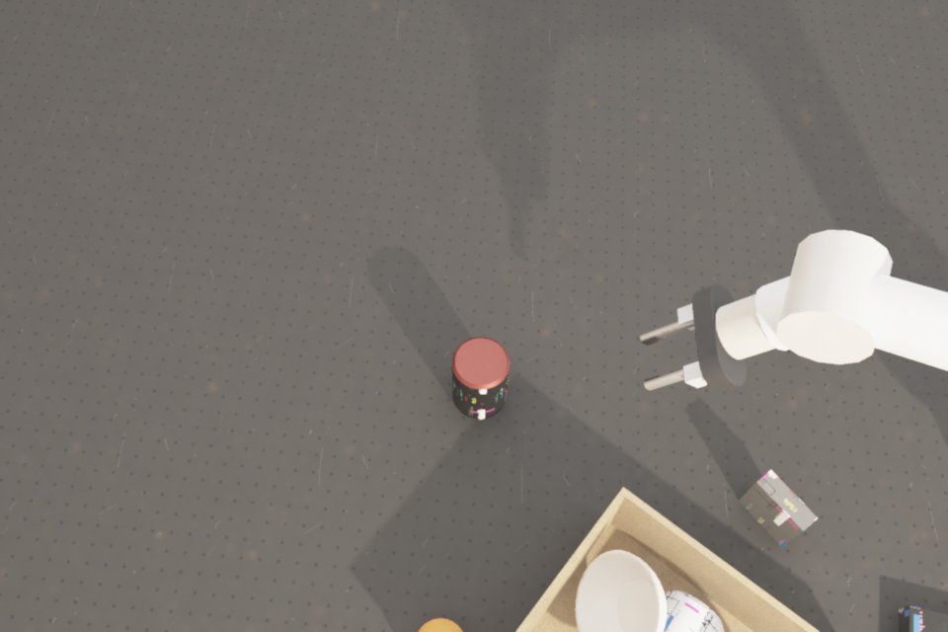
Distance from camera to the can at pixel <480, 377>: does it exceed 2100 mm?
no
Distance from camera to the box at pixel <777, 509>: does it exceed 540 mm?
yes
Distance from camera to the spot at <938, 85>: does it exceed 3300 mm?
no
